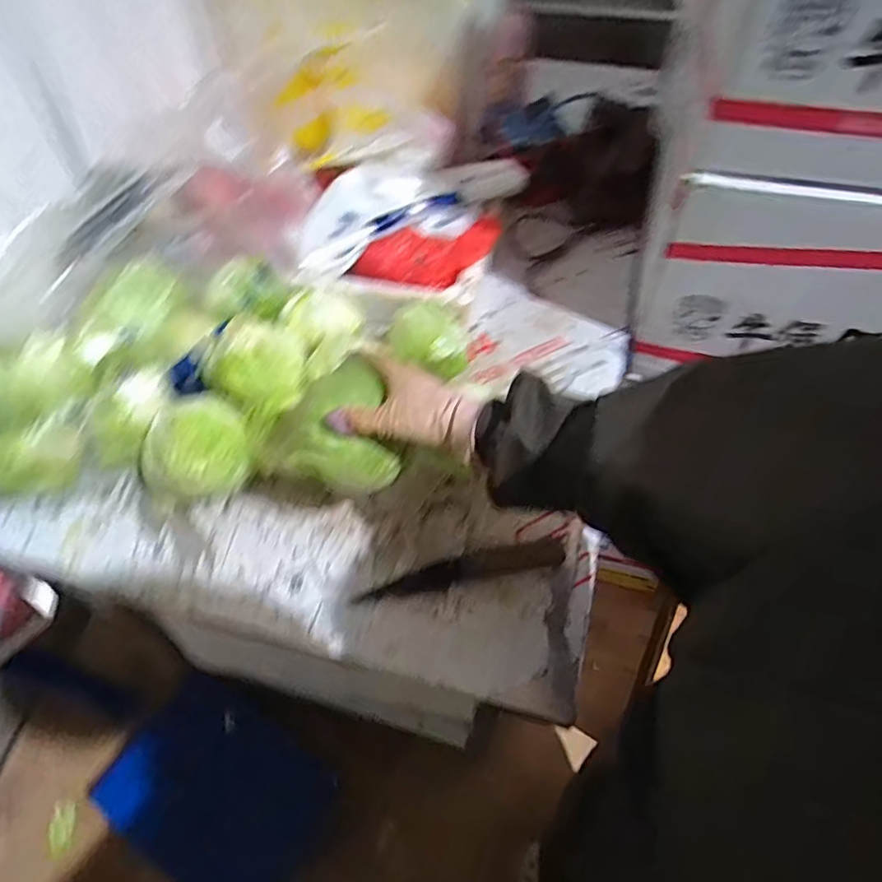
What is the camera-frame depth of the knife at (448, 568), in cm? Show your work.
Edge pixels: (351, 601), (566, 552)
Real span across the view ≈ 23.1 cm
Span in pixels = √((566 - 351)² + (601 - 552)²) = 221 px
Focal length ≈ 580 px
Depth = focal length × real span / span in pixels = 580 × 23.1 / 221 = 60.6 cm
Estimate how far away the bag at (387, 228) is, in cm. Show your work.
Edge pixels: (305, 220), (498, 238)
Real span across the view ≈ 26.8 cm
Span in pixels = √((498 - 305)² + (238 - 220)²) = 194 px
Depth = focal length × real span / span in pixels = 580 × 26.8 / 194 = 80.1 cm
